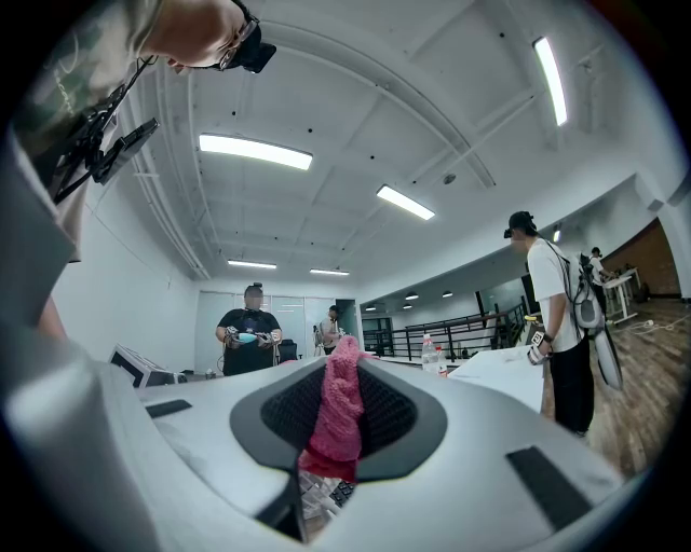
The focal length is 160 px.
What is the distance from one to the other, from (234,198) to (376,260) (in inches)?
167.33

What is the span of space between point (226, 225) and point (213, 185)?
4.007 ft

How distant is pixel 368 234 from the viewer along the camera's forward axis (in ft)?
14.322

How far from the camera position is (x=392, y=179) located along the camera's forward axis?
265.8cm

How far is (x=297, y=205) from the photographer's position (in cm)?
314.2

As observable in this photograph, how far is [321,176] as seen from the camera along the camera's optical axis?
8.379 ft

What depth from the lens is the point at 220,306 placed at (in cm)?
384.5

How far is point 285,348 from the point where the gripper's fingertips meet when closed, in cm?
424.5

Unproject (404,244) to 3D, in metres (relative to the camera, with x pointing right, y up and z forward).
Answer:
(1.672, 0.801, 4.280)

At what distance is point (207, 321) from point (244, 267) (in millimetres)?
1888

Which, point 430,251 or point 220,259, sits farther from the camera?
point 220,259

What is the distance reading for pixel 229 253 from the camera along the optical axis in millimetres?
4288

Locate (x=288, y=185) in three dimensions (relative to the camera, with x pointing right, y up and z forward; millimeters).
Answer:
(-1002, 1596, 2674)

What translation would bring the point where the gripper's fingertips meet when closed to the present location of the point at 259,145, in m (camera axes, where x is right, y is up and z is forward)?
(-0.804, 1.294, 1.113)

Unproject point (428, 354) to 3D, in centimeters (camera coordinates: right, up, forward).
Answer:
(43.4, -41.8, 72.9)

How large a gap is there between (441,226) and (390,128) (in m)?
2.445

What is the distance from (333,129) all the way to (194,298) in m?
5.089

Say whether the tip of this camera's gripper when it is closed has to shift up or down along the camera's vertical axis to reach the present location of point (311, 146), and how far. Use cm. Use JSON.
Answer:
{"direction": "up", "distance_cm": 191.2}

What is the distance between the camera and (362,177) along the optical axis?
262.9 cm

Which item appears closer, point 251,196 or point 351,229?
point 251,196

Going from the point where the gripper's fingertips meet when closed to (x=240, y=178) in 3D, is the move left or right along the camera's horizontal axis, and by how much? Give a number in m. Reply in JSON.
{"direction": "left", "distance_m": 1.800}

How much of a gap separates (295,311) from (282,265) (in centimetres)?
152.5

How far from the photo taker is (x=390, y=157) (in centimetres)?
223.2

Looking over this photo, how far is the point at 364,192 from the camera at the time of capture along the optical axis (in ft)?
9.751

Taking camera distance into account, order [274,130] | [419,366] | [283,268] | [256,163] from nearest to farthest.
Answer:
[274,130] < [256,163] < [419,366] < [283,268]

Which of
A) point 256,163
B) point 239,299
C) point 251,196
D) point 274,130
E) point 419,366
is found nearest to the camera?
point 274,130

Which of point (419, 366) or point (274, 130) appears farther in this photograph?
point (419, 366)
